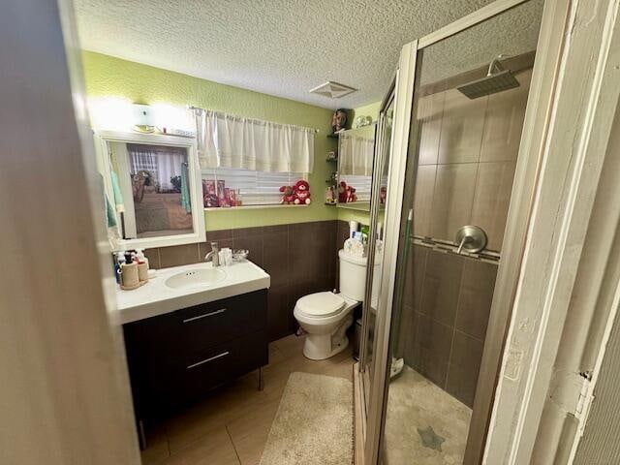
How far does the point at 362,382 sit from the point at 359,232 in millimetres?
1128

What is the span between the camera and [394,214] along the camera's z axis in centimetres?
91

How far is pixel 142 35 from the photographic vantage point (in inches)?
46.6

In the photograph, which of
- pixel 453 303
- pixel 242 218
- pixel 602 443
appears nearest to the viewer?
pixel 602 443

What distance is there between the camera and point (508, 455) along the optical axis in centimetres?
46

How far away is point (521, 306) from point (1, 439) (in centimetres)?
68

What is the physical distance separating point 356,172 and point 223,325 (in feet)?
5.08

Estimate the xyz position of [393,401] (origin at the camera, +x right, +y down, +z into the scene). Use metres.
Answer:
(0.48, 0.98, 1.44)

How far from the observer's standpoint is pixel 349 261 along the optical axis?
2.04 meters

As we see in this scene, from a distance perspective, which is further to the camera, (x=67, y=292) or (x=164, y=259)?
(x=164, y=259)

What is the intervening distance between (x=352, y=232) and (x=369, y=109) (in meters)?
1.02

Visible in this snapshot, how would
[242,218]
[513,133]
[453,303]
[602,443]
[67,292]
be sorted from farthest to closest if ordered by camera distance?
[242,218] > [453,303] > [513,133] > [602,443] > [67,292]

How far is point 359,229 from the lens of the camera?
2193 millimetres

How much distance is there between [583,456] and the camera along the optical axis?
1.18 feet

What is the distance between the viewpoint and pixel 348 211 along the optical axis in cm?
233

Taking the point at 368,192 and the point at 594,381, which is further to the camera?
the point at 368,192

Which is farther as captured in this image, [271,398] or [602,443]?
[271,398]

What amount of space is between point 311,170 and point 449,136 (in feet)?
3.48

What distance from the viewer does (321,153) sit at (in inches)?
89.0

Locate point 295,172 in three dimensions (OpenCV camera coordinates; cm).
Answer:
(-12, -52, 216)

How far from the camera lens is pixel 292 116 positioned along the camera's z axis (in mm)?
2043

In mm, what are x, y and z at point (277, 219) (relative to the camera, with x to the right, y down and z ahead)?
(-278, -112, 2135)

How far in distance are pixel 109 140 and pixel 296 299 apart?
5.91ft
